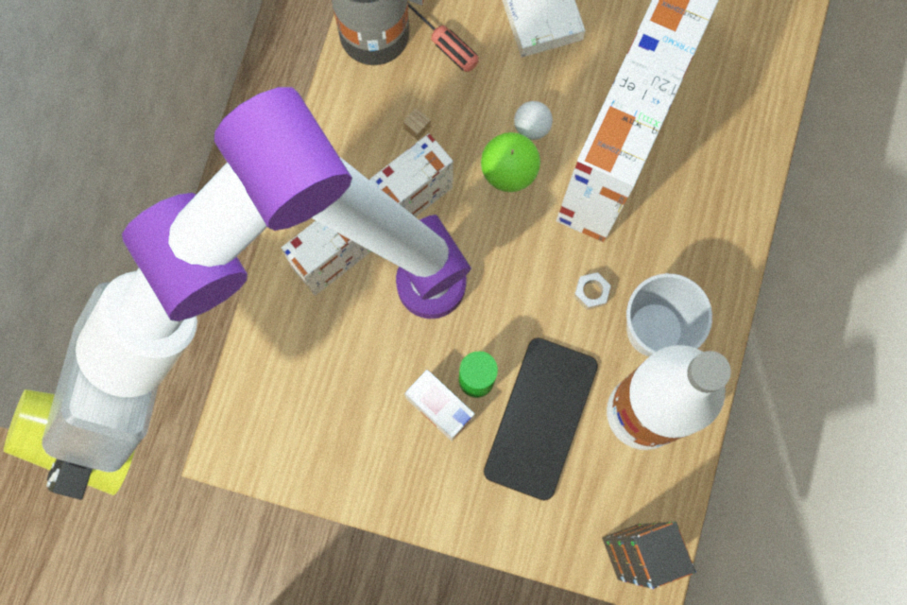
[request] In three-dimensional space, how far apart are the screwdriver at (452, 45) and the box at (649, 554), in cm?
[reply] 57.3cm
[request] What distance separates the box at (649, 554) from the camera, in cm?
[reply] 96.2cm
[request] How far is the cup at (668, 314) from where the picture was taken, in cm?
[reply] 120.2cm
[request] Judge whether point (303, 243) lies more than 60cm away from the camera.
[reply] yes
